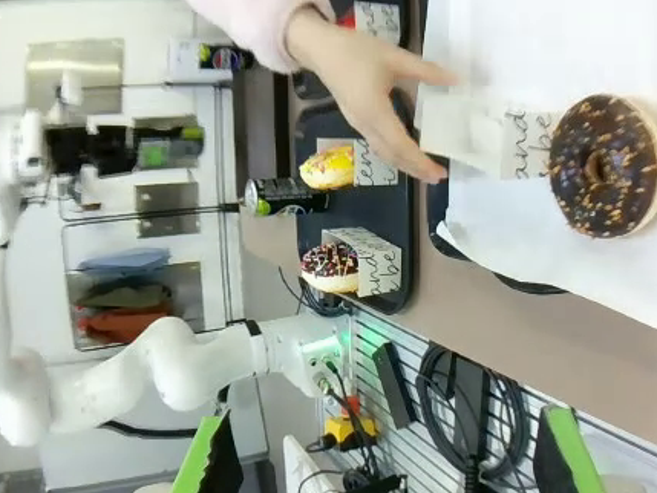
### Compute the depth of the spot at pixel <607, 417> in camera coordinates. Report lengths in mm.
372 millimeters

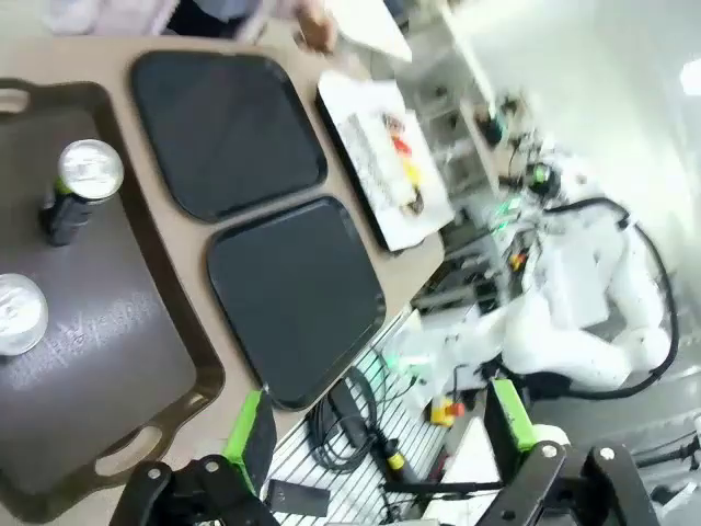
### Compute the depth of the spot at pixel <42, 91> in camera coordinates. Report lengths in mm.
300 millimeters

